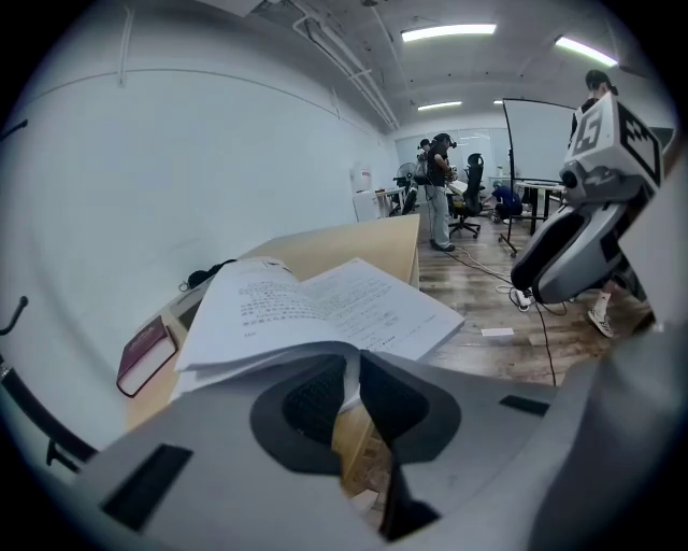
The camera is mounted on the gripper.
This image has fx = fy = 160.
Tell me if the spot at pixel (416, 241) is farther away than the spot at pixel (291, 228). no
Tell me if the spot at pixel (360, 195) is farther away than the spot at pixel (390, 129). no
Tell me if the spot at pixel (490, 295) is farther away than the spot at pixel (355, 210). no
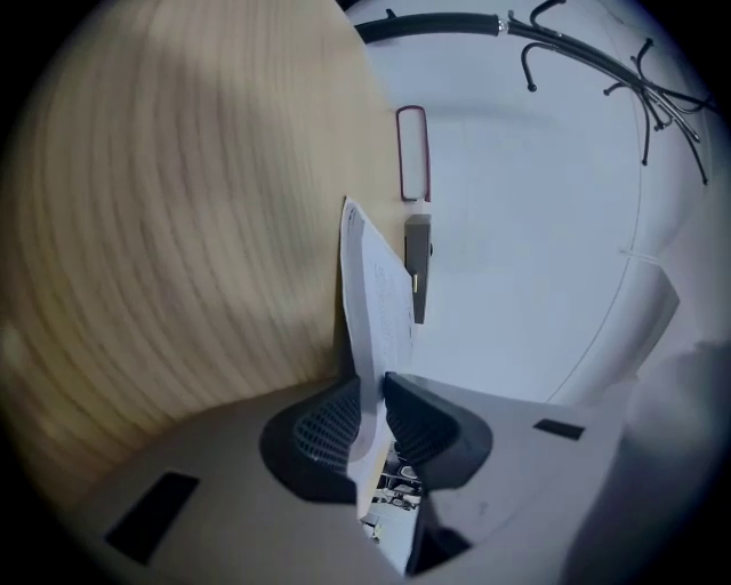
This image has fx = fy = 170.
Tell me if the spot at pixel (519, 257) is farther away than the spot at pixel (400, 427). yes
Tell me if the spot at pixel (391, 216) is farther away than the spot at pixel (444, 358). no
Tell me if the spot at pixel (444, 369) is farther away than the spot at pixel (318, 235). yes
